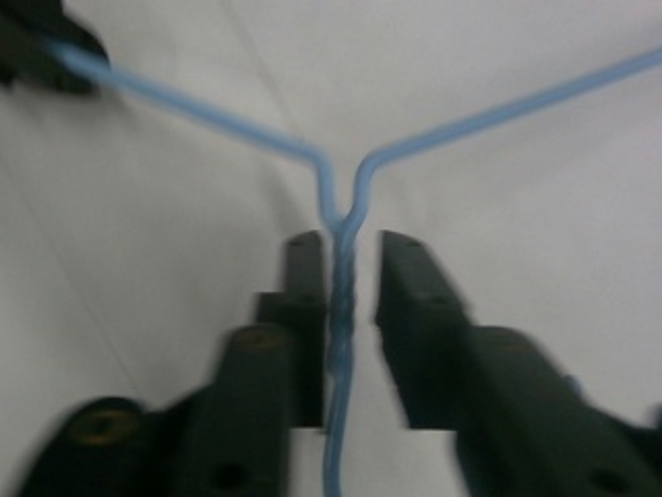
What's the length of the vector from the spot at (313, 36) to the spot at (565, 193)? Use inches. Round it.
~4 inches.

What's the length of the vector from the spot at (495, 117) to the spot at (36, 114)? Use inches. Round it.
~6 inches.

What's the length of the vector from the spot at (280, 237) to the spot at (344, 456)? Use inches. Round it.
~3 inches.

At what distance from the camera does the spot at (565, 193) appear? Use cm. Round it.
~16 centimeters.

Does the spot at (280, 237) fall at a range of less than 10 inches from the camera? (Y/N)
Y.

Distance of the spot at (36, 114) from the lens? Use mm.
~146 millimeters.

